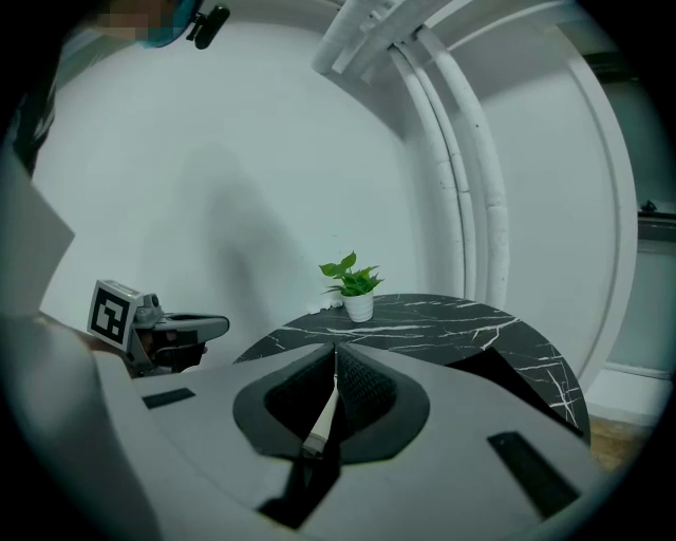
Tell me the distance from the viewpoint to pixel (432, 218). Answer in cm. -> 82.4
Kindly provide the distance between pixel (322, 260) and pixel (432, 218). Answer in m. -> 0.684
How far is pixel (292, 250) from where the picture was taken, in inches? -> 23.2
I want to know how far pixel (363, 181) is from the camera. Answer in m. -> 0.708
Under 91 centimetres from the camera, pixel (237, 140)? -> yes
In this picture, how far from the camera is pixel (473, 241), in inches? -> 20.8
